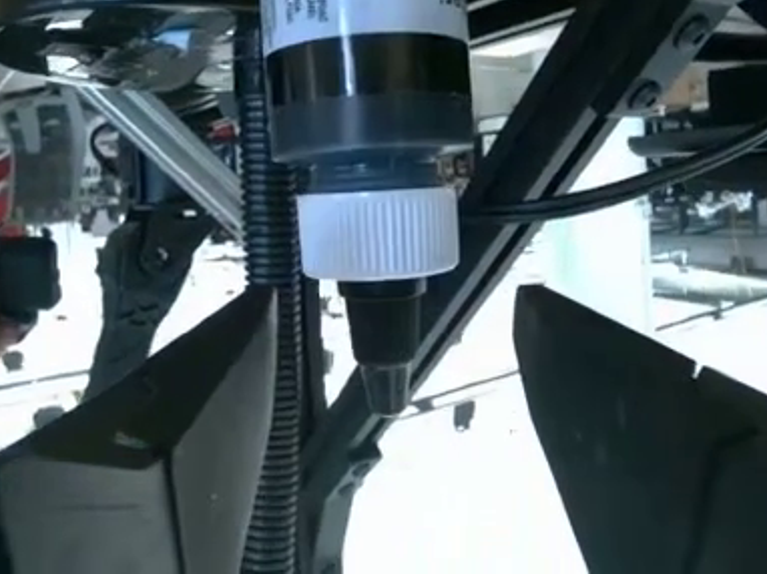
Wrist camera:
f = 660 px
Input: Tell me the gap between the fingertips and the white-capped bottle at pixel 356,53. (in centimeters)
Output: Looks like 4.5 cm.
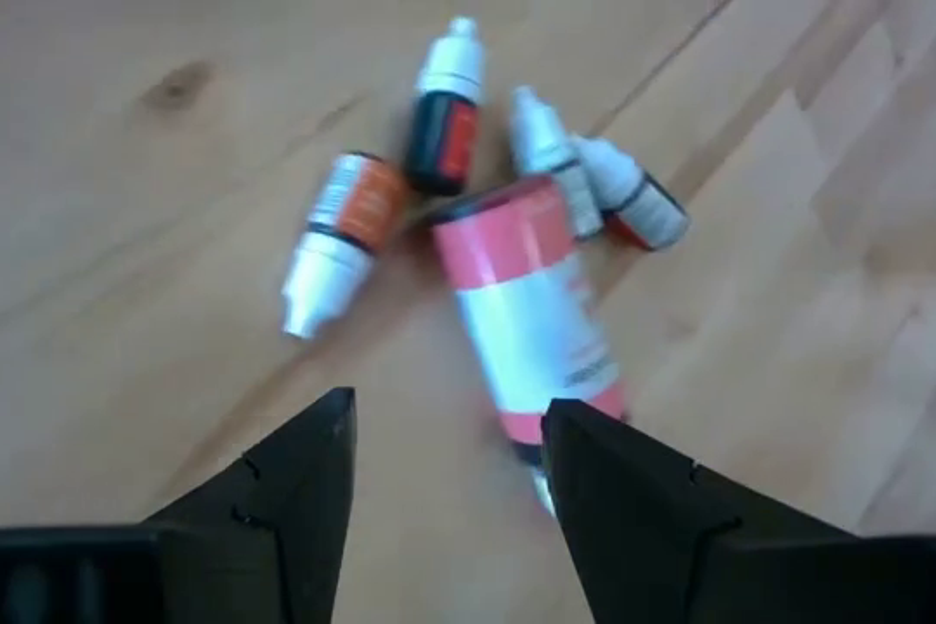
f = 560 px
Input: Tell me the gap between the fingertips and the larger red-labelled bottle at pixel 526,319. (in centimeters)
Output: Looks like 4.3 cm.
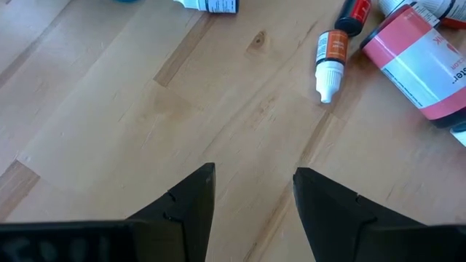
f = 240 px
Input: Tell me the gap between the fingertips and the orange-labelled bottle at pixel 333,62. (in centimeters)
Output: Looks like 9.4 cm.
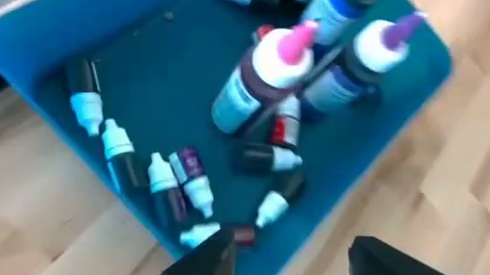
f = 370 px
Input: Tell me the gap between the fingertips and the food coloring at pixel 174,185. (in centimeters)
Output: Looks like 14.2 cm.
